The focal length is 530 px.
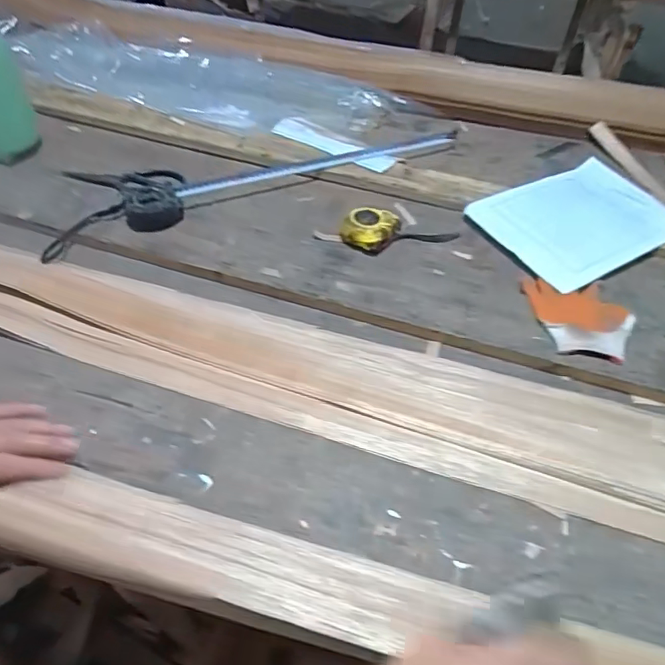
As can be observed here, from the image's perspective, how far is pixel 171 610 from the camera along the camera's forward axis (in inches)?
42.34

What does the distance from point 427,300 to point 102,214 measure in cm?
47.8

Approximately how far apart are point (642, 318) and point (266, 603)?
23.59 inches

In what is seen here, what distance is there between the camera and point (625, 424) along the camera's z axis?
1.897 ft

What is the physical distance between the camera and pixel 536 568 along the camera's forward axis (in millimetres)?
479

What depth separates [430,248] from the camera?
77.9 centimetres

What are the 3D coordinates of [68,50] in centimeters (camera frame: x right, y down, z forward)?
(-57.6, -61.5, 115.4)

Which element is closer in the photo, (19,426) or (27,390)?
(19,426)

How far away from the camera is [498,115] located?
1064 millimetres

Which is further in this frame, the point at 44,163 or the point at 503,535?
the point at 44,163

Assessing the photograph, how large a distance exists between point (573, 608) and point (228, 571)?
0.980 ft

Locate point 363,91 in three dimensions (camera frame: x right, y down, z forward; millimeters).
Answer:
(62, -481, 1056)

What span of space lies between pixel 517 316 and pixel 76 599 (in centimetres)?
115.7

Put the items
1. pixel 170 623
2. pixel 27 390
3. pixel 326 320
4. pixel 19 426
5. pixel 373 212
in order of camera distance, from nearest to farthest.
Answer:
pixel 19 426
pixel 27 390
pixel 326 320
pixel 373 212
pixel 170 623

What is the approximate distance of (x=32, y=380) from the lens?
23.34 inches

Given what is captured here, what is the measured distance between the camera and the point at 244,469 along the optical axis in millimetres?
531

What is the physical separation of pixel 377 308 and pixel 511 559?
0.315 meters

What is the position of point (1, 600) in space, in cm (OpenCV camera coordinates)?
(-72.7, 58.9, 116.5)

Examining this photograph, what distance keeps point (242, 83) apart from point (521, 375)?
0.848 m

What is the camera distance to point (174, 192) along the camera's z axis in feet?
2.543

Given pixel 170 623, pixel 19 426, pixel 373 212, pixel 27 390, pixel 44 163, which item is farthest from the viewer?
pixel 170 623

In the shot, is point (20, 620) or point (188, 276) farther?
point (20, 620)

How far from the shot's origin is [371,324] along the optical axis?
2.187ft
